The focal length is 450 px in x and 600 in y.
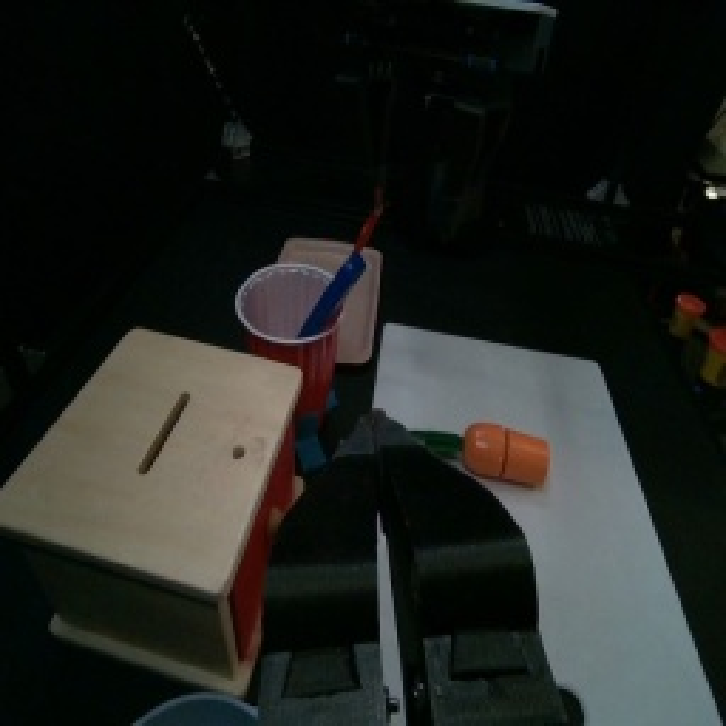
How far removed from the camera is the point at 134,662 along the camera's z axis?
31.3cm

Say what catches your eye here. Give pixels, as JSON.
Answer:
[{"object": "wooden box", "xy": [160, 469]}]
